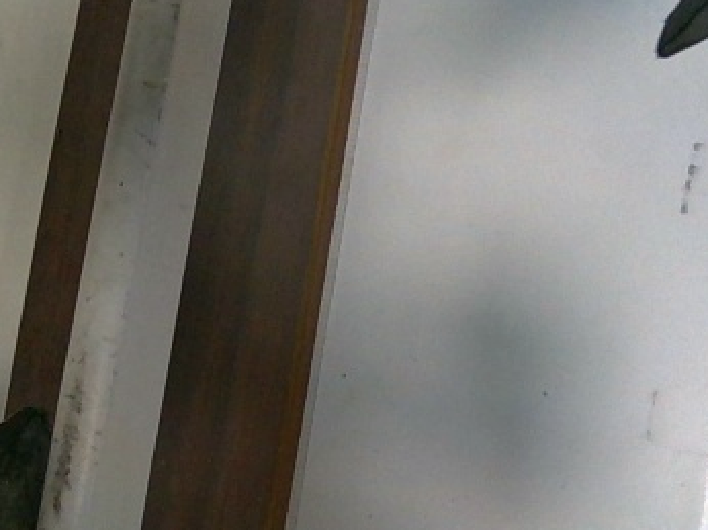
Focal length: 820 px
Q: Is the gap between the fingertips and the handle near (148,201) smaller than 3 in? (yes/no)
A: yes
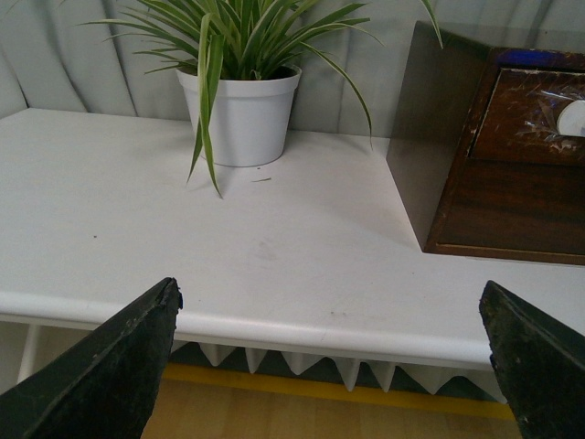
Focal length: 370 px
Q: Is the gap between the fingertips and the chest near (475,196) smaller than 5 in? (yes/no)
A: no
